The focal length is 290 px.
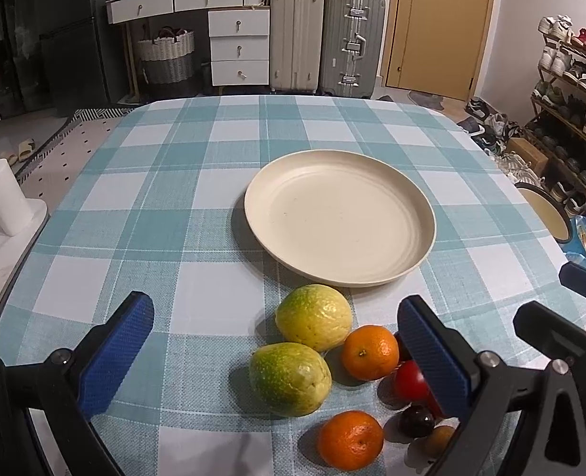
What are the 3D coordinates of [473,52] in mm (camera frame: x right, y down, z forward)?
(1888, -1815, 2104)

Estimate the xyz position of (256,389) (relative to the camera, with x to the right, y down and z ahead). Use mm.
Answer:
(-23, 104, 178)

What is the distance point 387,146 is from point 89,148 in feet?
5.36

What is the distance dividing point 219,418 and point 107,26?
1.99 metres

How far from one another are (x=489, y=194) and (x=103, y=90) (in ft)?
6.59

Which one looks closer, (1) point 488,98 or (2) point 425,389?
(2) point 425,389

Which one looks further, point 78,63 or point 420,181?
point 78,63

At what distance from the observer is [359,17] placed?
141.0 centimetres

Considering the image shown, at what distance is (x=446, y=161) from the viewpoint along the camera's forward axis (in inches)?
18.38

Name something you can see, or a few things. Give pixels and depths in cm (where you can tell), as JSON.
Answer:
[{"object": "white paper roll", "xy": [4, 197]}, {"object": "bare cream plate", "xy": [340, 216], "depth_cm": 34.3}]

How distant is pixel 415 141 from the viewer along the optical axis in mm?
505

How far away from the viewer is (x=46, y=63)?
1157mm

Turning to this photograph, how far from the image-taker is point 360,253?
30.9 centimetres

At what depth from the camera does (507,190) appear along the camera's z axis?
16.68 inches

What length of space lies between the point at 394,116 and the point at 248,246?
18.55 inches

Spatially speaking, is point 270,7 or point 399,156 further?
point 270,7

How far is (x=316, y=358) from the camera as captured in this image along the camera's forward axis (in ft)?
0.62

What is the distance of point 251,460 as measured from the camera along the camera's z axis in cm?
16.7
